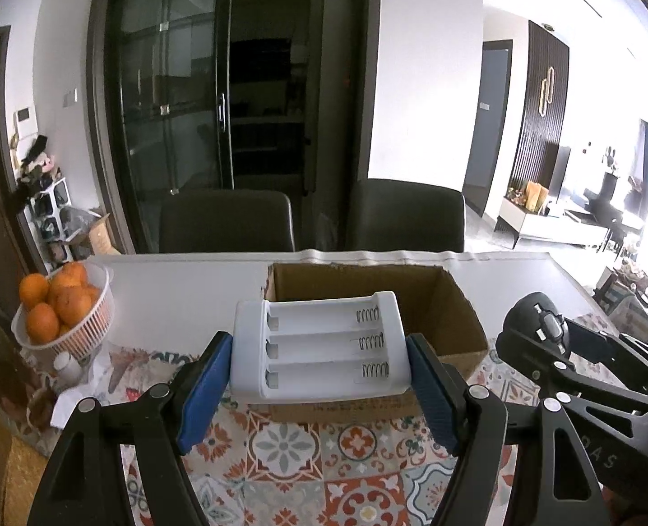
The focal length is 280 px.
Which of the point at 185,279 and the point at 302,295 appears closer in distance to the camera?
the point at 302,295

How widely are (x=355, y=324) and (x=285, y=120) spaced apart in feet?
6.907

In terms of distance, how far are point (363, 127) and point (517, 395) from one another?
126.6 cm

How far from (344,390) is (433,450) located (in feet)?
0.958

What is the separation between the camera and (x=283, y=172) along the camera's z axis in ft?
6.957

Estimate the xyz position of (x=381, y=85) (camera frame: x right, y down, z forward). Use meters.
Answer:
(0.278, -0.853, 1.121)

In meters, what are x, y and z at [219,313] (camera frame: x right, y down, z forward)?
(-0.187, 0.092, 0.469)

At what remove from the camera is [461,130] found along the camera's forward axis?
49.98 inches

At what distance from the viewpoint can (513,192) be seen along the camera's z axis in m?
2.218

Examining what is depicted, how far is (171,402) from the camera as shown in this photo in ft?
0.224

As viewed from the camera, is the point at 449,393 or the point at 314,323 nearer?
the point at 449,393

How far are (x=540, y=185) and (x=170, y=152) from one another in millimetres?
2931

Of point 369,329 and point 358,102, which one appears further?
point 358,102

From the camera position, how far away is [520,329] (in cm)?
12.4

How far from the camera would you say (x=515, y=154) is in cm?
208.5

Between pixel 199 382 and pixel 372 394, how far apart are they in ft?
0.218

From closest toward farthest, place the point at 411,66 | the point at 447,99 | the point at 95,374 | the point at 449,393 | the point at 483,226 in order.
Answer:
the point at 449,393, the point at 95,374, the point at 411,66, the point at 447,99, the point at 483,226

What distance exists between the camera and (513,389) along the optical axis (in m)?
0.344

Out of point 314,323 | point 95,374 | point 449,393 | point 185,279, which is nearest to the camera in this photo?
point 449,393

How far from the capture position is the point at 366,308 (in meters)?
0.125

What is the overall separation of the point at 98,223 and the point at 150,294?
1.264 meters

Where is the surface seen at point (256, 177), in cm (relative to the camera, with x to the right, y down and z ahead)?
(-55.0, -69.4, 213.9)

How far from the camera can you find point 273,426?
30.8 centimetres
